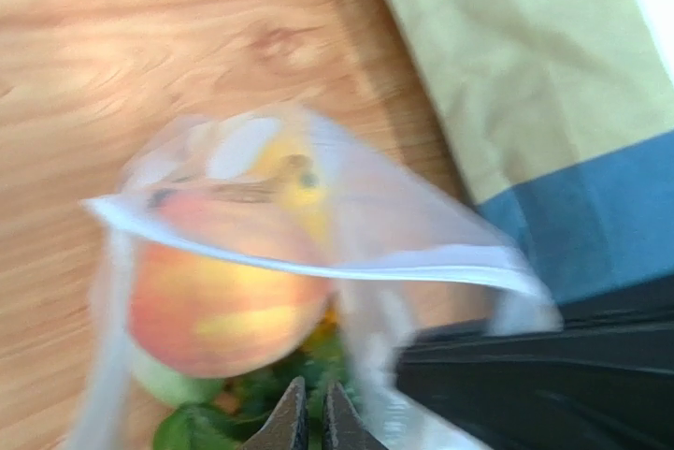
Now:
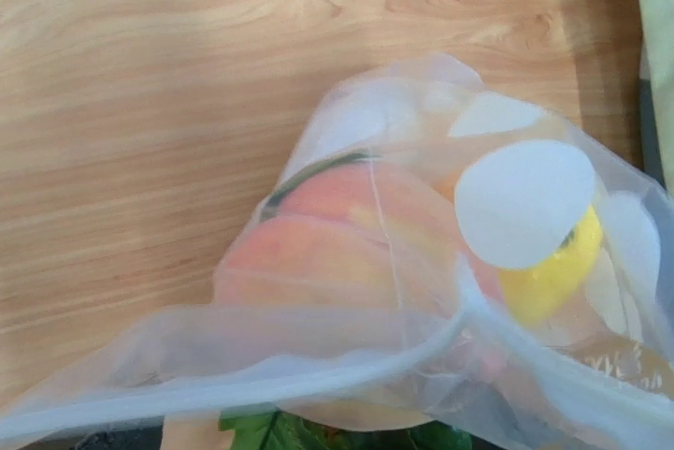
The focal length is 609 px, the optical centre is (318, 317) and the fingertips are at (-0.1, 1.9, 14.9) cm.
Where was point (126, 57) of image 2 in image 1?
[9, 157]
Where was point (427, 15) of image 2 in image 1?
[251, 90]
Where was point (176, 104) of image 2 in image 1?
[55, 187]
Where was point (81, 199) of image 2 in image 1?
out of view
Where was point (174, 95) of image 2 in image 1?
[52, 180]
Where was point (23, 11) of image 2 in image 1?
out of view
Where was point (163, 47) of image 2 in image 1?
[38, 145]
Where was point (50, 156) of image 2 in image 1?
out of view
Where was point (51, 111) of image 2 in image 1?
out of view
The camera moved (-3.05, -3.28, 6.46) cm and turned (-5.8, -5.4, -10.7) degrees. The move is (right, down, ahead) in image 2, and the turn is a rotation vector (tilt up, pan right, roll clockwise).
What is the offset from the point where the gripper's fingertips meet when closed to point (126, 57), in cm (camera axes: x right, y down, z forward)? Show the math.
Match in image 1: (9, 157)
Lens distortion: small, but there's too little parallax to triangulate reliably
Depth ≈ 23.3 cm
Right of the camera = (x − centre x) × depth ÷ focal length = (126 − 318) × 23.3 ÷ 609 = -7.3 cm
Down from the camera = (y − centre y) × depth ÷ focal length = (57 − 317) × 23.3 ÷ 609 = -9.9 cm
From the fingertips = (right, down, depth) − fingertips = (-7.3, -9.9, 23.3) − (-0.1, 1.9, 14.9) = (-7.2, -11.8, 8.4) cm
Between the fingers? no
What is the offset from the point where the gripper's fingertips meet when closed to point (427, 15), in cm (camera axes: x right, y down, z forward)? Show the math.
Match in image 1: (251, 90)
Lens distortion: small
With the camera's turn undone = (251, 90) rotated by (5.8, 5.4, 10.7) degrees = (358, 14)
Parallax in x = 358 − 427 = -69 px
Pixels from centre = 358 − 318 = 40 px
Depth = (focal length × move right − pixels from centre × move ahead) ÷ parallax = (609 × (-3.05) − 40 × 6.46) ÷ (-69) = (-1857.45 − 258.4) ÷ (-69) = -2115.85 ÷ (-69) = 30.7 cm
Right of the camera ≈ 5.5 cm
Down from the camera ≈ -15.4 cm
From the fingertips = (right, down, depth) − fingertips = (5.5, -15.4, 30.7) − (-0.1, 1.9, 14.9) = (5.6, -17.3, 15.8) cm
Between the fingers? no
